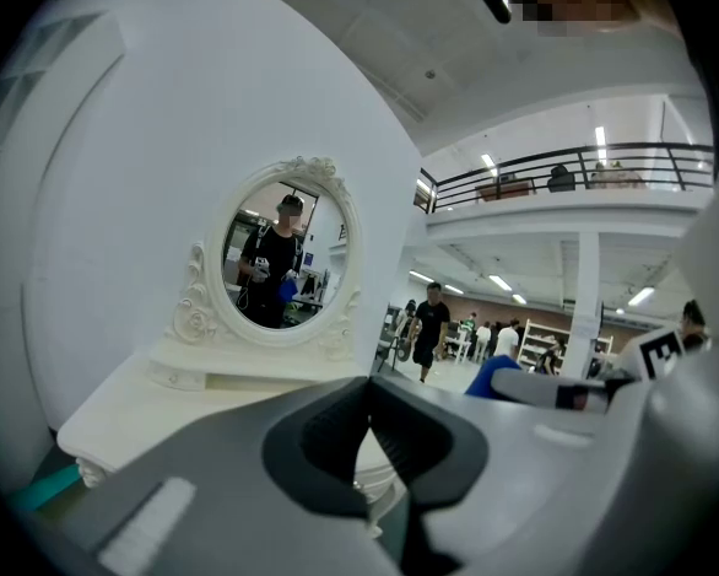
Which is closer to the camera if you compare pixel x=367, y=317 and pixel x=232, y=165?
pixel x=232, y=165
camera to pixel x=248, y=272 distance pls
[centimetres] Round it.
58
pixel x=389, y=248 or pixel x=204, y=208 nearer to camera
pixel x=204, y=208
